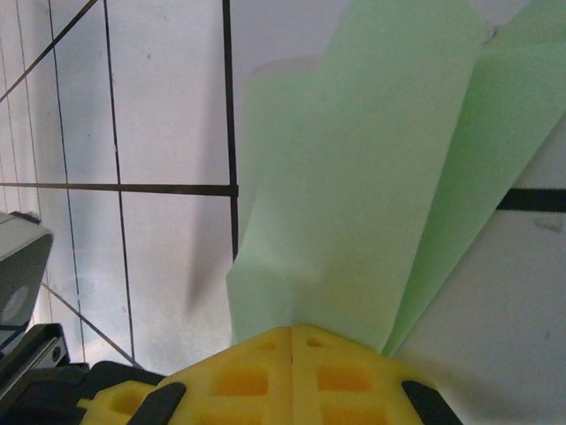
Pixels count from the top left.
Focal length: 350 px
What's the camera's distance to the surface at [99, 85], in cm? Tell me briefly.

About 19.2 centimeters.

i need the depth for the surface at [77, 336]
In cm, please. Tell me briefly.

The surface at [77, 336] sits about 28.3 centimeters away.

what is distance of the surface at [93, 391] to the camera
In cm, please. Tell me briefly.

Approximately 11.7 centimeters.

